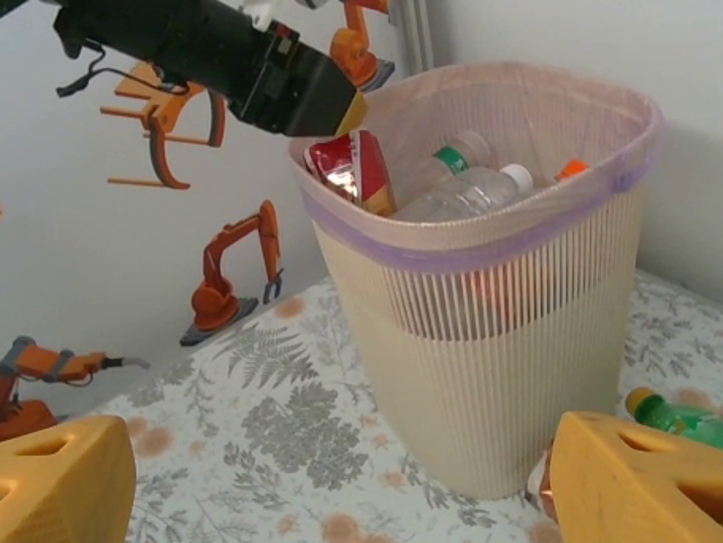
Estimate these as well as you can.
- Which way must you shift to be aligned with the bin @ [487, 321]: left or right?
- Right
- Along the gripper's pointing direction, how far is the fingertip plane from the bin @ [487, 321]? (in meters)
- About 0.273 meters
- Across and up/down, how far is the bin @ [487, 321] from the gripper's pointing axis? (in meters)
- Right: 0.098 meters, then down: 0.173 meters
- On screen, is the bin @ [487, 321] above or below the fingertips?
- Above
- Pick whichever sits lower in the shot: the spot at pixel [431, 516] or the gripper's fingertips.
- The spot at pixel [431, 516]
